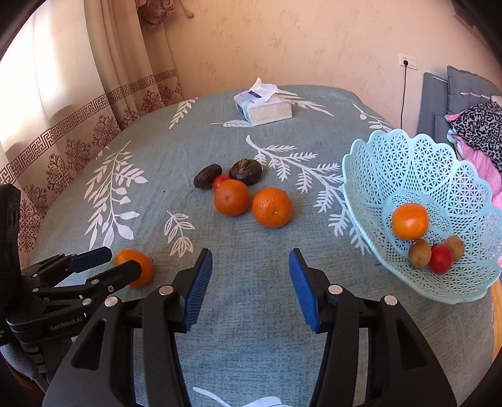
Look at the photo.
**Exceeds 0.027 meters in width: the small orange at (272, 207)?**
yep

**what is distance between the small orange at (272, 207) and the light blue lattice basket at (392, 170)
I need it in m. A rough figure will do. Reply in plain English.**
A straight line from the small orange at (272, 207) to the light blue lattice basket at (392, 170) would be 0.17 meters long.

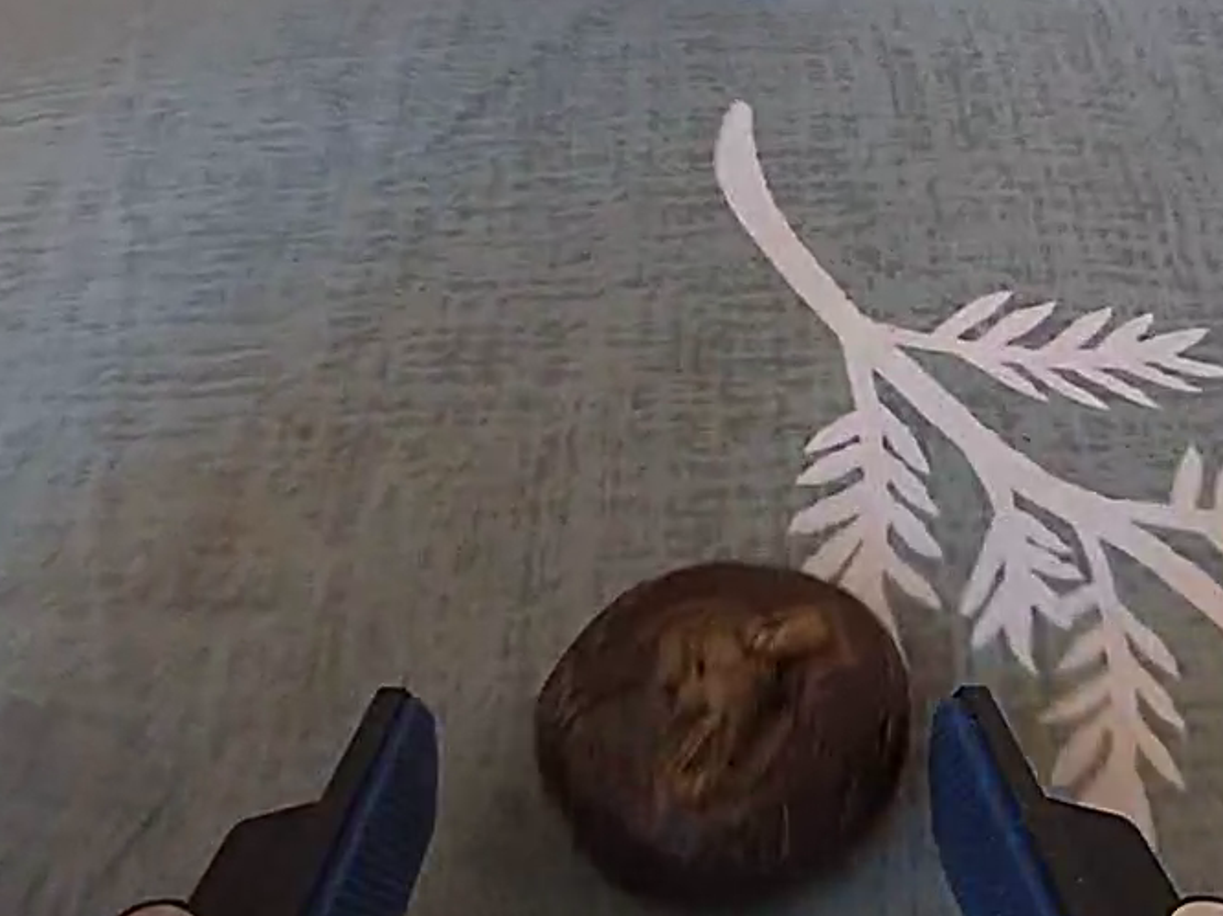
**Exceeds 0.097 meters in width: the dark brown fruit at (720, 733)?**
nope

